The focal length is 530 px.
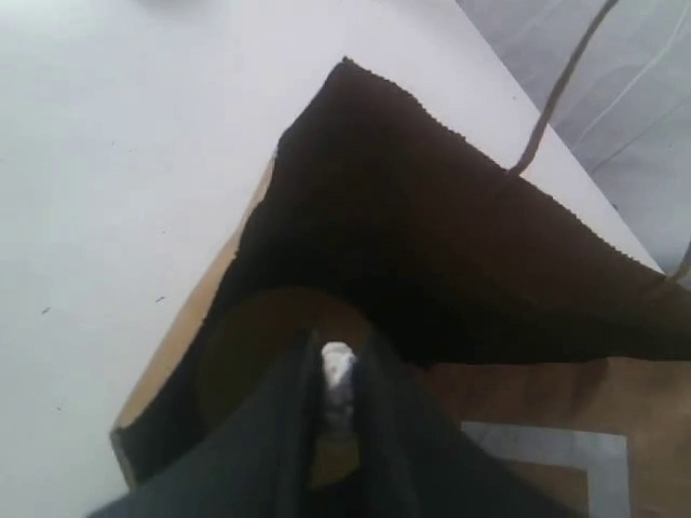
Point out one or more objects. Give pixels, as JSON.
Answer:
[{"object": "bag", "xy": [178, 345]}]

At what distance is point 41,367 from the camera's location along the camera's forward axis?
14.65 inches

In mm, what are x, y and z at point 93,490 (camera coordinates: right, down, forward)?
(-160, 163, 343)

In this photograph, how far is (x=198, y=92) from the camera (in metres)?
0.519

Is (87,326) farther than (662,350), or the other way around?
(87,326)

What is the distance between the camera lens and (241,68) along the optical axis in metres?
0.546

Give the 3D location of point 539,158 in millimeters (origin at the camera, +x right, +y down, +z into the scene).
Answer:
(212, -84, 581)

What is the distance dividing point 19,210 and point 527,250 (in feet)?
1.274

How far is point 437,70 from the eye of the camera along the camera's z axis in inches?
24.35

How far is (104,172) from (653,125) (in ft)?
1.994

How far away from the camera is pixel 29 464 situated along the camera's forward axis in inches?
13.51

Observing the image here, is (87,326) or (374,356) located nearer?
(374,356)

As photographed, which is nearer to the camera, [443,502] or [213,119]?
[443,502]

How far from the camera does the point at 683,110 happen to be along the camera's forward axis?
60.6cm

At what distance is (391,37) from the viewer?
2.061 ft

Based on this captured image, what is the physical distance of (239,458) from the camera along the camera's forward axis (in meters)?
0.070

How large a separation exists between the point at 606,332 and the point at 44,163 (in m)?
0.434

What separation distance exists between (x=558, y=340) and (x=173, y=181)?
0.346 metres
